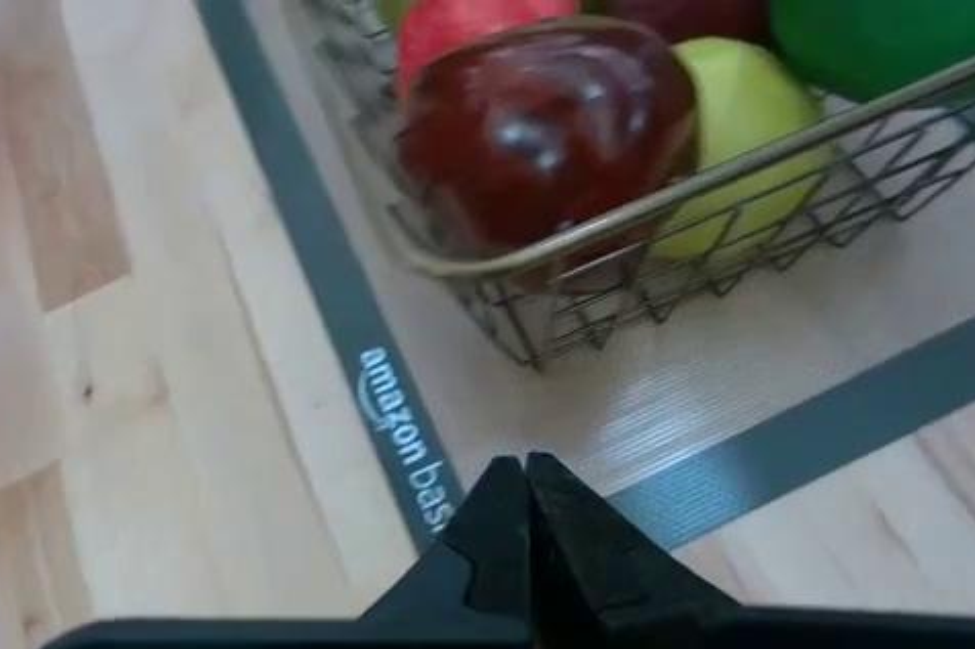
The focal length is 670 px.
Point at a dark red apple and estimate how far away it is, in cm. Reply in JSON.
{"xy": [549, 134], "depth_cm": 15.8}
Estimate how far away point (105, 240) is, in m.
0.313
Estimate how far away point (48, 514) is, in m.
0.264
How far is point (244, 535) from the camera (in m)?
0.248
